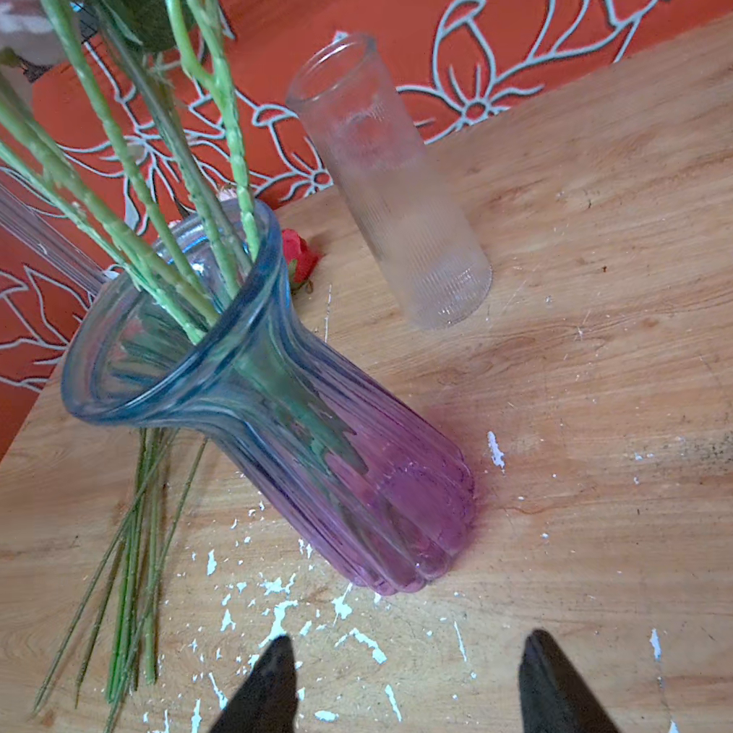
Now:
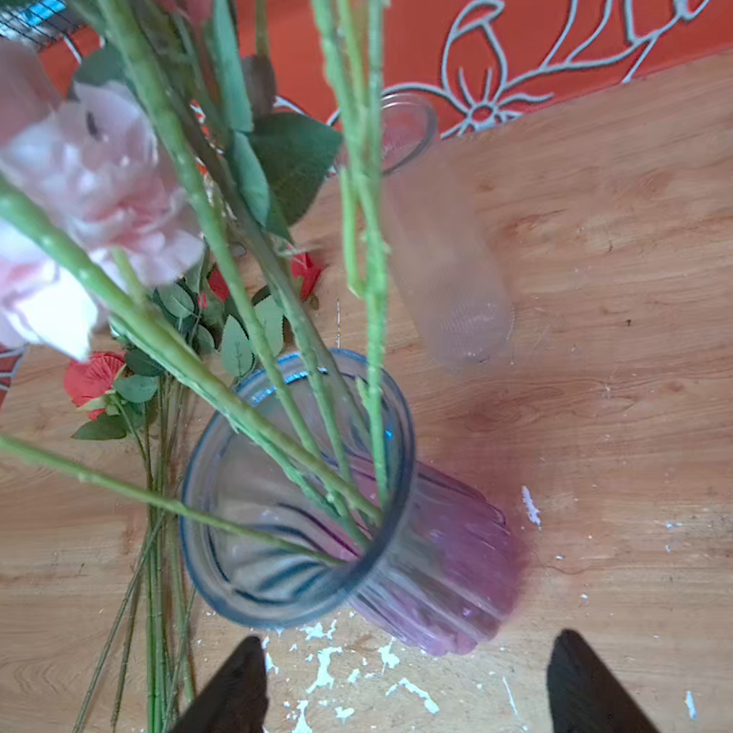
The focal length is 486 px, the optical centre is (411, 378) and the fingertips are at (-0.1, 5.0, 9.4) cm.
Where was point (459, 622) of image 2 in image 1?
[410, 558]
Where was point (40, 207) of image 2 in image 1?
out of view
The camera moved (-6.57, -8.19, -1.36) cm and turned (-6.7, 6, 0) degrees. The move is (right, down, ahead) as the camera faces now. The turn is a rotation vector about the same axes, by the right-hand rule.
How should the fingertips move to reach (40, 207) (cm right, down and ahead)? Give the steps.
In image 1: out of view, so can't triangulate
Estimated depth: about 10.1 cm
Right of the camera: about -7.7 cm
Down from the camera: about -3.3 cm
Offset = (right, down, depth) - fingertips = (-7.7, -3.3, 10.1) - (-0.1, 5.0, 9.4) = (-7.6, -8.3, 0.7) cm
Is that point where the fingertips would close? no
